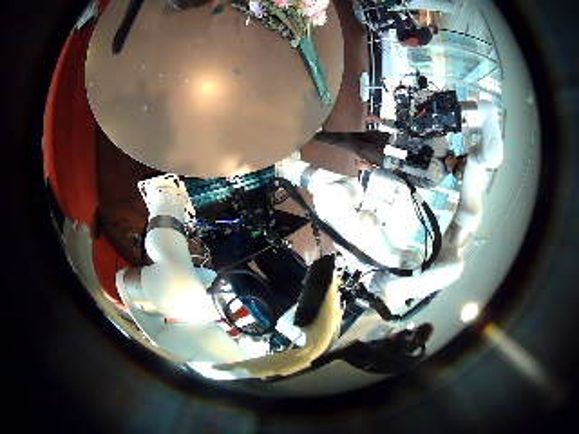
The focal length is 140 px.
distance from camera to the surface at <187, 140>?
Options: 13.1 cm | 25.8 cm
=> 25.8 cm
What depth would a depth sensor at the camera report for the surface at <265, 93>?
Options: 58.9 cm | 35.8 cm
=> 35.8 cm
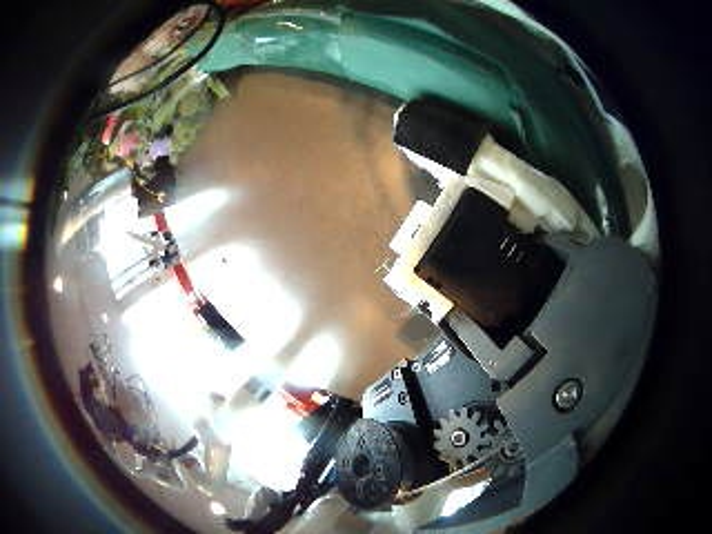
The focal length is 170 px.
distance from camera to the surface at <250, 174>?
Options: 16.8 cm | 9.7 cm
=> 9.7 cm
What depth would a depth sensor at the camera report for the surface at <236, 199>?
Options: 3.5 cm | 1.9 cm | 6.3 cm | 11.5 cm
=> 11.5 cm
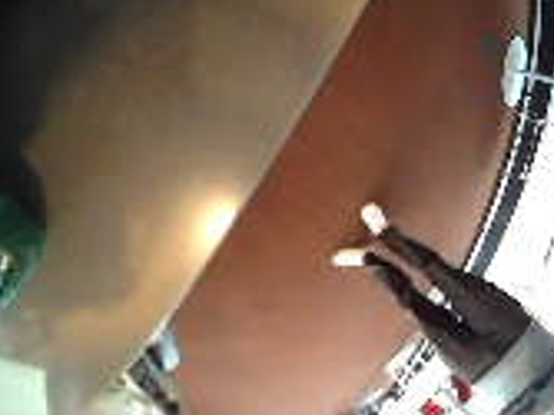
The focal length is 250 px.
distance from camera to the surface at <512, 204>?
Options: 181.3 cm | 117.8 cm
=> 181.3 cm
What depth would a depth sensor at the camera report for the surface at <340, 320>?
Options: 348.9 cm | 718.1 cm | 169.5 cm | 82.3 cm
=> 169.5 cm
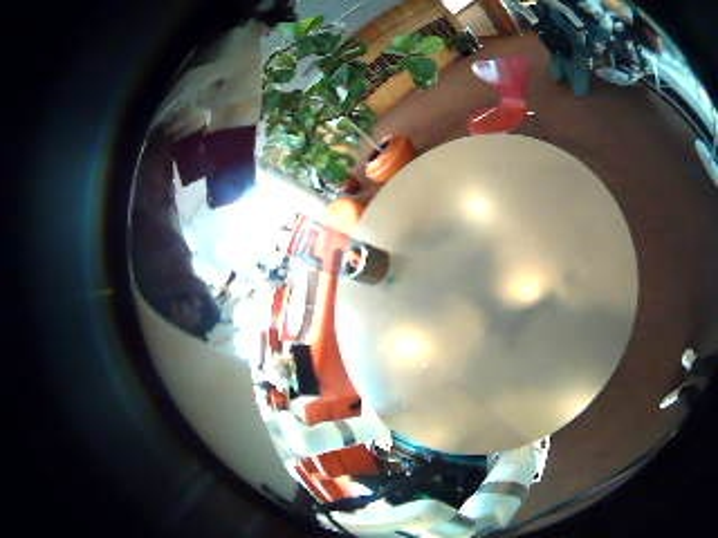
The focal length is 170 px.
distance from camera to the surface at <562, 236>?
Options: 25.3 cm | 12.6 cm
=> 25.3 cm
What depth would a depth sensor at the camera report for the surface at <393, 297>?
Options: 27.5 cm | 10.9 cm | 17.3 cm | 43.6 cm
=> 43.6 cm
